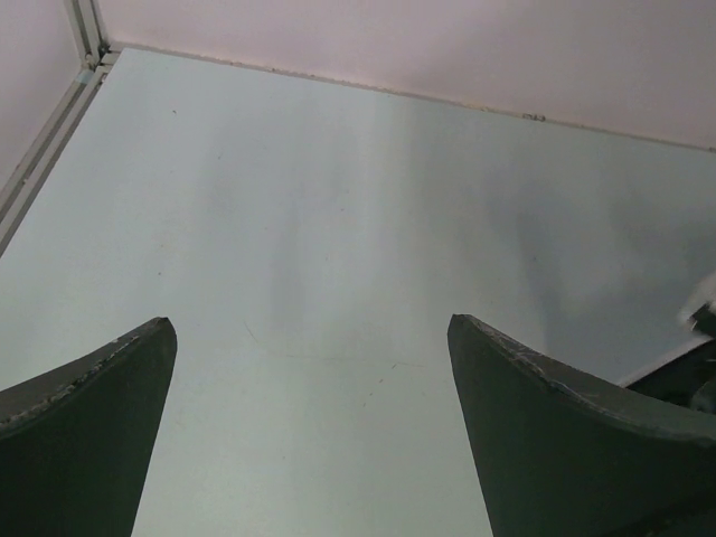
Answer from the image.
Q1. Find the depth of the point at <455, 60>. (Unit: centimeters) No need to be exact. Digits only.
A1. 64

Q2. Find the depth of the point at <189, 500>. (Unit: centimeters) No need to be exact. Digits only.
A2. 33

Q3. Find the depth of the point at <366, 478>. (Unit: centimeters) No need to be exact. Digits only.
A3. 37

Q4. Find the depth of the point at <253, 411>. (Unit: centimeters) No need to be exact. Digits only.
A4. 38

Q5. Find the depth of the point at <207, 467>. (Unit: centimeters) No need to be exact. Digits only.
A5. 35

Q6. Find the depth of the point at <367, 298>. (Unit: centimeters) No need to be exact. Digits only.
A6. 46

